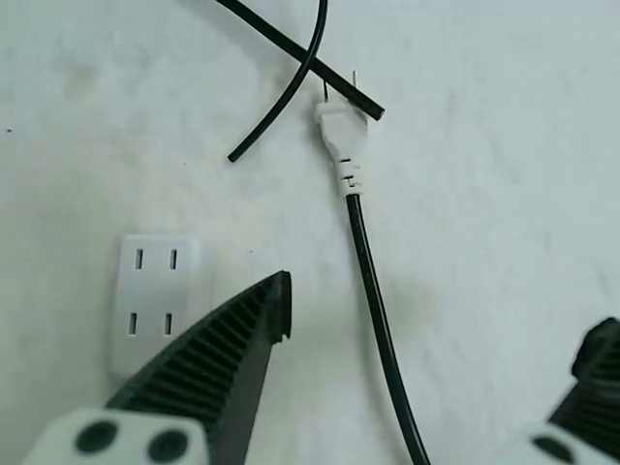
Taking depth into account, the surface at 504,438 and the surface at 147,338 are 5.0 in apart.
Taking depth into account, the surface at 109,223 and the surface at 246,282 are 2.4 in apart.
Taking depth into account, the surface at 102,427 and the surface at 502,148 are 6.7 in apart.
